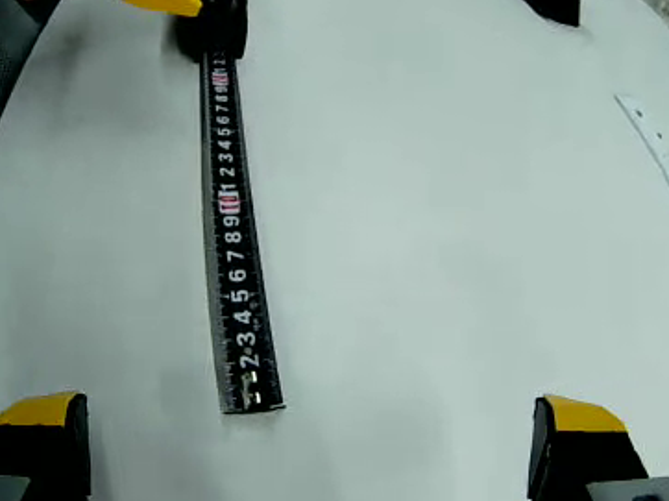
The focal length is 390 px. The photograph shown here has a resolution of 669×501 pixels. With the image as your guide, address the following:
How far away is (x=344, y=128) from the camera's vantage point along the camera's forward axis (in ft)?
0.76

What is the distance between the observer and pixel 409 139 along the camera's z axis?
0.757 feet

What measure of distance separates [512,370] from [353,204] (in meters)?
0.12

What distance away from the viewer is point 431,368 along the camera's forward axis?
0.572 ft

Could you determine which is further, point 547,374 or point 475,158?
point 475,158

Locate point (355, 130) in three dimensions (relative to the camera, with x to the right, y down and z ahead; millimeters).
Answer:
(13, -73, 231)

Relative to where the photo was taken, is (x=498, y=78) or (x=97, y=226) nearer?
(x=97, y=226)

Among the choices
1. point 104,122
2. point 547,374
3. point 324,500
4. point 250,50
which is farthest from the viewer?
point 250,50

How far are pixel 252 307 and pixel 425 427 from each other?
95 millimetres

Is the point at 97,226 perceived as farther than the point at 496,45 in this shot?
No

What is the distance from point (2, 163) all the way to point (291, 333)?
0.740 ft

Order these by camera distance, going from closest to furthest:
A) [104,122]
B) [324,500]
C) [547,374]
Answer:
[324,500] → [547,374] → [104,122]

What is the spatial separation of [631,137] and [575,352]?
0.21 metres

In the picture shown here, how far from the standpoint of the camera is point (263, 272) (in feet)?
0.60

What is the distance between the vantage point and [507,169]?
0.746ft

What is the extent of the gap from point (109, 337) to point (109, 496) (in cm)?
7.8

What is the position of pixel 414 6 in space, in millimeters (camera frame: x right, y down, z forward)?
(78, -222, 304)

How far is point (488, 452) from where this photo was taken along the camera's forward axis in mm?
159

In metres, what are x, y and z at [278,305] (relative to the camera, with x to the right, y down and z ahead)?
(-0.026, 0.026, 0.178)

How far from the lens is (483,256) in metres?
0.20

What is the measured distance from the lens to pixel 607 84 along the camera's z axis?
294 millimetres

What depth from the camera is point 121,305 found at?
6.62 inches

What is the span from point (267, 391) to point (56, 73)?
11.29 inches
